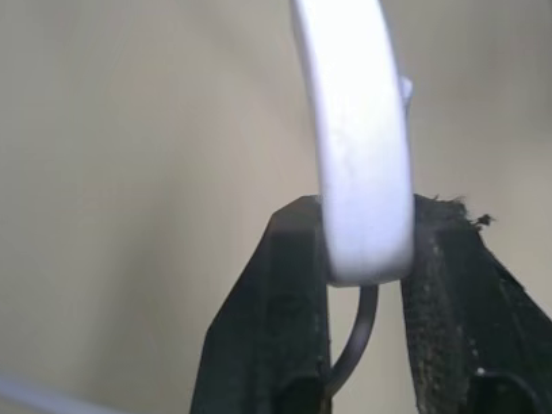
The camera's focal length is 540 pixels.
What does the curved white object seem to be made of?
It seems to be made of smooth plastic.
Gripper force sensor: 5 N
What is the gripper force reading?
5 N
What distance separates the spot at (x=355, y=121) from the spot at (x=399, y=242) in cm?
1.9
How far from the camera would you say the spot at (x=370, y=107) is in cm?
7.7
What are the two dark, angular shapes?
They are the fingers of the gripper.
Estimate the camera's range to the spot at (x=355, y=121). (in cm)
7.6
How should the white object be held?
Firmly, but without squeezing too hard.
